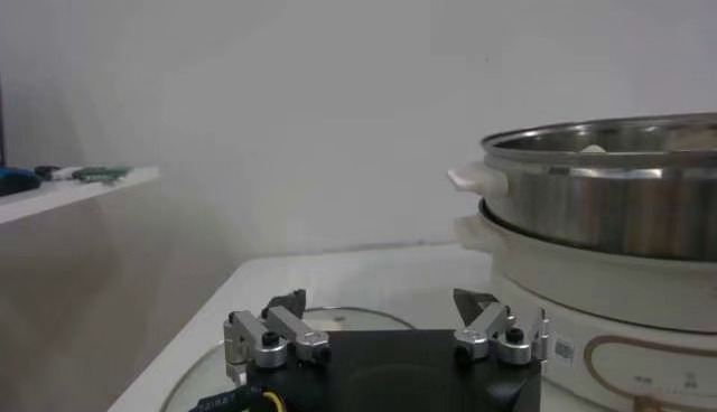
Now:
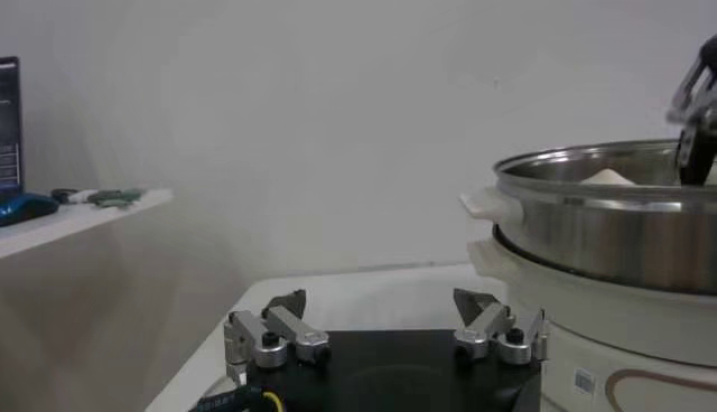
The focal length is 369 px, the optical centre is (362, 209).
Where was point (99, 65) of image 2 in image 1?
[80, 39]
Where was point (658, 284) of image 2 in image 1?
[637, 251]
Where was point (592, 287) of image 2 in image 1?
[574, 256]
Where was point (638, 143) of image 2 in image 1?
[625, 121]
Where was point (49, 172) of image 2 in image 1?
[32, 150]
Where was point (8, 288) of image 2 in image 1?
out of view
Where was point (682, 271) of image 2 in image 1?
[661, 237]
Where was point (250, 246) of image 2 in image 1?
[239, 226]
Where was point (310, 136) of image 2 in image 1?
[300, 114]
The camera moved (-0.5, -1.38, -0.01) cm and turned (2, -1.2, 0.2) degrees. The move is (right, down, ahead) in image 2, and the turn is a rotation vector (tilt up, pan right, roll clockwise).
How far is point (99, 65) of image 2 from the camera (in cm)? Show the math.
Same point in image 1: (80, 39)
Lens distortion: small
Corrected for the turn = (80, 39) rotated by (-2, 1.2, -0.2) degrees = (96, 58)
Parallax in y = 58 - 65 = -7 px, too small to triangulate
Depth by eye ≈ 67.9 cm
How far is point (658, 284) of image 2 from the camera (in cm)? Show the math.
Same point in image 1: (637, 251)
Lens distortion: small
Corrected for the turn = (637, 251) rotated by (-2, 1.2, -0.2) degrees = (651, 264)
Parallax in y = 264 - 284 = -20 px
Pixels from centre = 264 - 209 = 55 px
Depth = (focal length · move down - pixels from centre · move ahead) / parallax = (369 · (-1.38) - 55 · (-0.01)) / (-20) = (-509.22 - (-0.55)) / (-20) = -508.67 / (-20) = 25.4 cm
